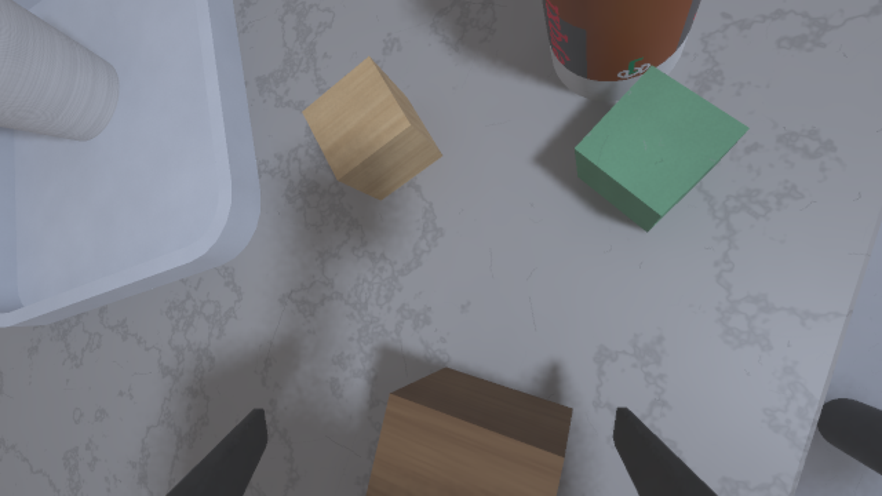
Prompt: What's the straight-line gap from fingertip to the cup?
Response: 0.253 m

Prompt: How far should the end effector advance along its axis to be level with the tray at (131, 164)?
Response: 0.143 m

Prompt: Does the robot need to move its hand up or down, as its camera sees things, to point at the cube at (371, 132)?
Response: Up

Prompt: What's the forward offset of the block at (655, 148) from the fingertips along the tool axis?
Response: 0.026 m

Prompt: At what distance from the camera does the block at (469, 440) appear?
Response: 0.107 m

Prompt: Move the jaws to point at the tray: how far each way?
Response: 0.170 m to the left, 0.053 m up

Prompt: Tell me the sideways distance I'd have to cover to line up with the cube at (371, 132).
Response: 0.024 m to the left

